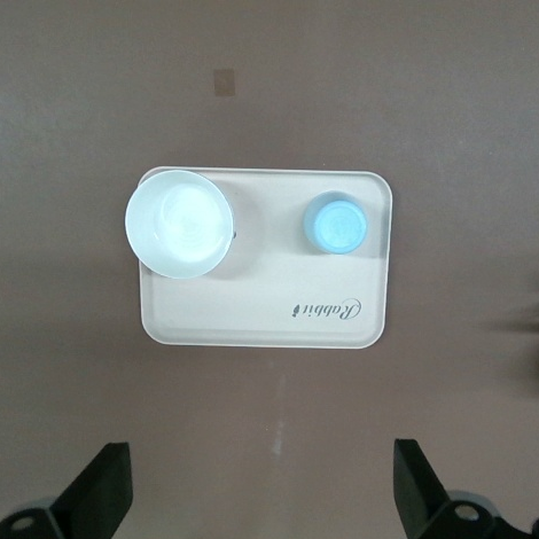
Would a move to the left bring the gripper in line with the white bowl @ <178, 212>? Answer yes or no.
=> yes
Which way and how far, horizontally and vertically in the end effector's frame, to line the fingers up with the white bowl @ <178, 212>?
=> left 126 mm and up 110 mm
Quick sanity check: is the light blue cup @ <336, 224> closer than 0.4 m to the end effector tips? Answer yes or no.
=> yes
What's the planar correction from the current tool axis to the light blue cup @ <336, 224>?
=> right 55 mm and up 94 mm
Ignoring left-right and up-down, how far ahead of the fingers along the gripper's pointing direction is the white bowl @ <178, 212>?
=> 373 mm
